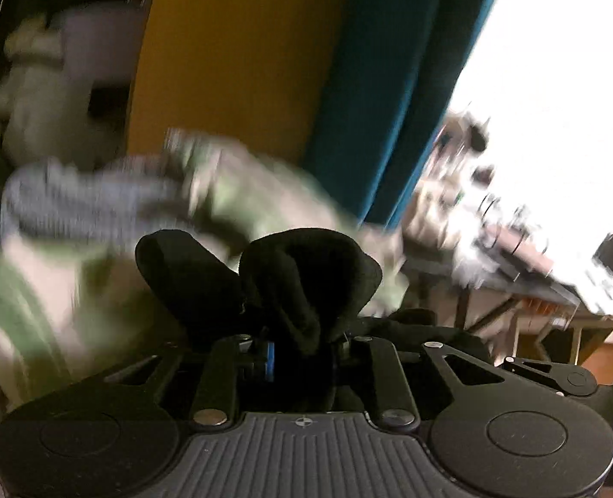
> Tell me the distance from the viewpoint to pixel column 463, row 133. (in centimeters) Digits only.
84.1
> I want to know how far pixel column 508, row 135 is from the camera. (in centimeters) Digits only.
96.8
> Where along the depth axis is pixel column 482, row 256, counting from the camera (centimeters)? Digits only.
67.6
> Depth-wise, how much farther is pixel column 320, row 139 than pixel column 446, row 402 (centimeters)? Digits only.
31.0
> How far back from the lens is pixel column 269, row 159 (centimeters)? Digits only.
41.1
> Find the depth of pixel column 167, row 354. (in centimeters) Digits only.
8.4
